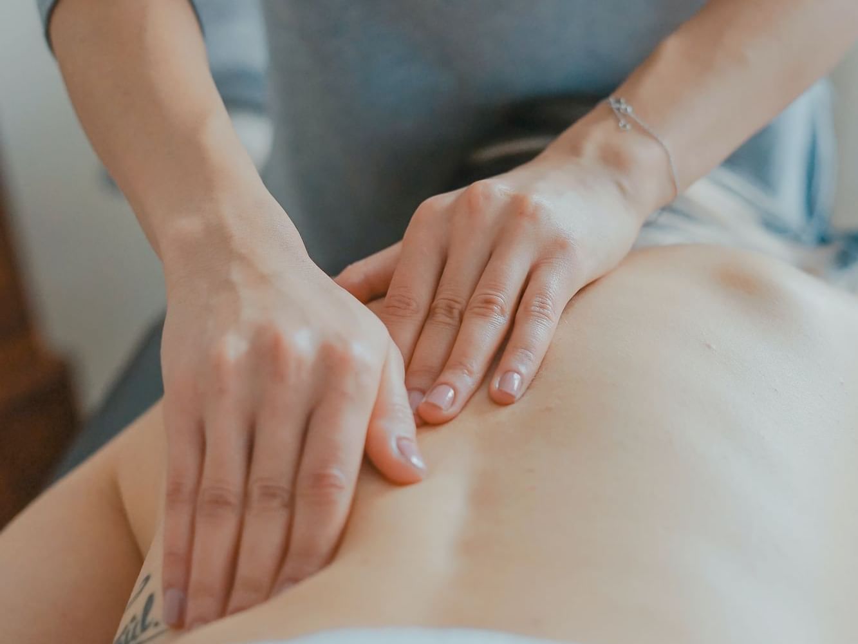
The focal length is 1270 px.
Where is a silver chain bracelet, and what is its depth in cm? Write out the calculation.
Position in the image: (625, 126)
Endpoints: (612, 96), (679, 195)
Apparent size = √((679 − 612)² + (195 − 96)²) = 120 px
Actual size ≈ 5.2 cm
Distance from the camera = focal length × actual size ÷ apparent size = 1270 × 5.2 ÷ 120 = 55.0 cm
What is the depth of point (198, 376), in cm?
39.9
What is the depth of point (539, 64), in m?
0.65
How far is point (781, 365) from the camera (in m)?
0.43
